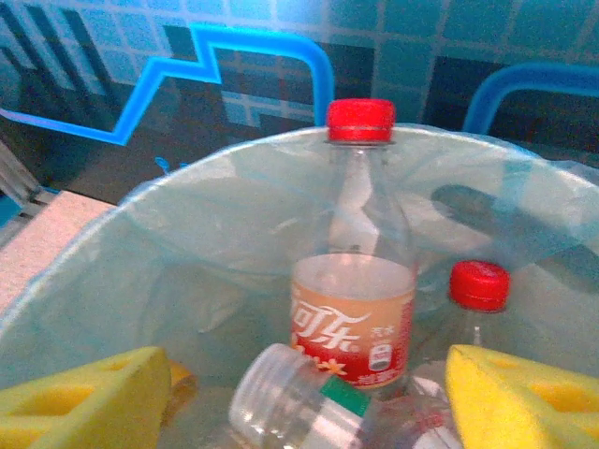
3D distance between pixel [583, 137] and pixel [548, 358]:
151 mm
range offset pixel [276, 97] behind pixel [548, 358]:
126 mm
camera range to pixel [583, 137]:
239 mm
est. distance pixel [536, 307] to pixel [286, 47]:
234 mm
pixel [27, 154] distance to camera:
565 mm
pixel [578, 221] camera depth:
155 mm
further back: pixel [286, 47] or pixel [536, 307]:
pixel [286, 47]
